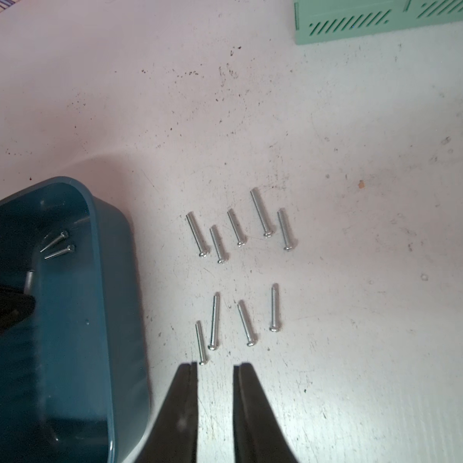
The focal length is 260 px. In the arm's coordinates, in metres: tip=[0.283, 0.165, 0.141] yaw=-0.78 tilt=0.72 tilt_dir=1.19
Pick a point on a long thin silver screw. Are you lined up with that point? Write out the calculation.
Long thin silver screw: at (190, 216)
Where the gripper would land if lowered straight down: (274, 328)
Offset right in the picture ≈ -0.079 m
Offset up in the picture ≈ 0.094 m
Picture right, in the arm's axes = (cos(yaw), sin(yaw)) = (cos(-0.78), sin(-0.78)) = (0.711, -0.703)
Picture up, in the arm's axes = (-sin(yaw), cos(yaw)) = (0.703, 0.711)
Move = offset right · picture right + offset up · picture up = -0.079 · (0.711, -0.703) + 0.094 · (0.703, 0.711) = (0.010, 0.122) m
Goal = tip + move = (0.283, 0.165) + (0.010, 0.122) = (0.293, 0.287) m
Distance to move = √(0.010² + 0.122²) = 0.122 m
Lined up (within 0.02 m)? 0.122 ≥ 0.02, so no
